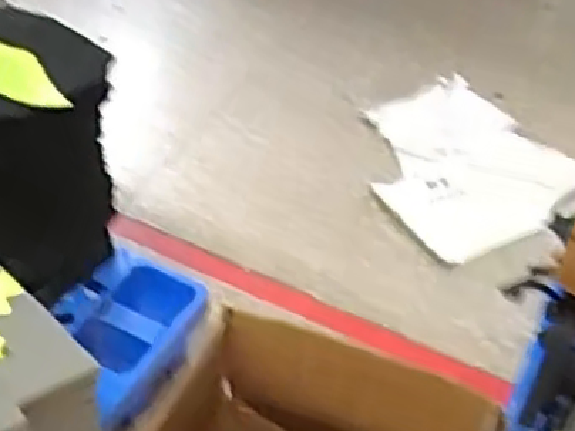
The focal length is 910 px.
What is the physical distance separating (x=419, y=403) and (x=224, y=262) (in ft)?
2.25

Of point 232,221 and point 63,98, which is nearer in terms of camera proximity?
point 63,98

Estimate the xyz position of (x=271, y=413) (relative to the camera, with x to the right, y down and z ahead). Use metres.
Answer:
(-0.020, 0.236, 1.096)

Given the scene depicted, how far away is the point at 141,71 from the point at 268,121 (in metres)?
0.33

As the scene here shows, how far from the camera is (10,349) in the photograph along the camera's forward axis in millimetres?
996

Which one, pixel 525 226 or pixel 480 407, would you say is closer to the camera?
pixel 480 407

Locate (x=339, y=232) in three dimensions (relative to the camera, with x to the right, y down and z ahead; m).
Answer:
(0.095, 0.031, 1.684)

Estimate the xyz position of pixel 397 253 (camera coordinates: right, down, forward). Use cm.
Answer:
(19.6, 6.8, 163.3)

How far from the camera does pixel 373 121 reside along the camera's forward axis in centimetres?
188.3

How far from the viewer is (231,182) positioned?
1.78m

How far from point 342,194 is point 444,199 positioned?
0.20 meters

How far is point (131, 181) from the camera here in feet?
5.74

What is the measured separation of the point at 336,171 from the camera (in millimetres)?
1795

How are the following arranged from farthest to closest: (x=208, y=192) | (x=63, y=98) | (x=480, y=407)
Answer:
(x=208, y=192) > (x=63, y=98) > (x=480, y=407)

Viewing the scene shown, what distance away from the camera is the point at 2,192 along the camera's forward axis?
1.02 metres

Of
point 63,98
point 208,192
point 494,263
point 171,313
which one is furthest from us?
point 208,192

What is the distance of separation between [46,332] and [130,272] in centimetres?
34.1

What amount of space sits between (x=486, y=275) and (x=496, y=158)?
1.154 ft

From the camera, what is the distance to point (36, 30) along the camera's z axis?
1.13 metres

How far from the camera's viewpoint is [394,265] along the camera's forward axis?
63.85 inches

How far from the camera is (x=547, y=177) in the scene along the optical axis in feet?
5.85

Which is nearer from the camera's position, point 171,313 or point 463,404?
point 463,404

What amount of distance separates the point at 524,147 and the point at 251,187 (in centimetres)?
55.9
